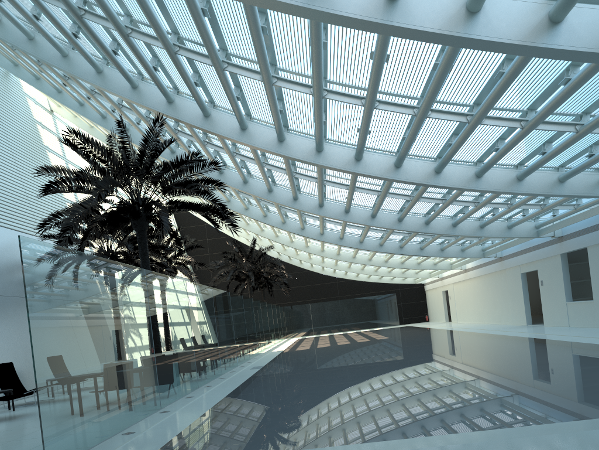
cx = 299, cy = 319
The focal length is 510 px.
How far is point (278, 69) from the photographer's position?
30.7 ft

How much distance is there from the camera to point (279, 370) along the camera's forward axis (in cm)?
1509

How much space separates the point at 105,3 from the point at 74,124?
61.6 ft

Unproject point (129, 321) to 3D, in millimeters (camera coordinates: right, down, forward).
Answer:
(-2840, 22, 8523)

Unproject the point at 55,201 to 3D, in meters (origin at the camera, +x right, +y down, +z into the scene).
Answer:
(-10.50, -5.08, 21.93)

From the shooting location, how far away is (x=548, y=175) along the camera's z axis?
11962 millimetres

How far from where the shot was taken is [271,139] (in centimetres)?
1228

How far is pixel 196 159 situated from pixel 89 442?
7.59m

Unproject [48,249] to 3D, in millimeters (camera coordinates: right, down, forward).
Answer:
(-3058, -853, 6208)

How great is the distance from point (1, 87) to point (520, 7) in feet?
70.9

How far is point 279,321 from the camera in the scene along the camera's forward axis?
36.8m

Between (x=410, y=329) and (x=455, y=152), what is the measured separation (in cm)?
2294

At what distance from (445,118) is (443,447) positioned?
6.65 m

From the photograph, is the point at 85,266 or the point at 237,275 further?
the point at 237,275

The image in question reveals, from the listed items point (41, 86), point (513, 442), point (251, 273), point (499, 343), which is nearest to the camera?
point (513, 442)

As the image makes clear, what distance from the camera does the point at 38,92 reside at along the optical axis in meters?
24.2

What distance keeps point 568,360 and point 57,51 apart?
538 inches

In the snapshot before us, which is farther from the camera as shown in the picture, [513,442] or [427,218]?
[427,218]

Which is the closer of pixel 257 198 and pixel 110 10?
pixel 110 10

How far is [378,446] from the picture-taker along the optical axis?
17.3 feet

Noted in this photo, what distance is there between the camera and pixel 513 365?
1015 cm

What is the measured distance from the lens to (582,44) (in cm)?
592

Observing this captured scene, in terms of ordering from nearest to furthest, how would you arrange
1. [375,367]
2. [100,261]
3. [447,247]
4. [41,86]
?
[100,261], [375,367], [41,86], [447,247]
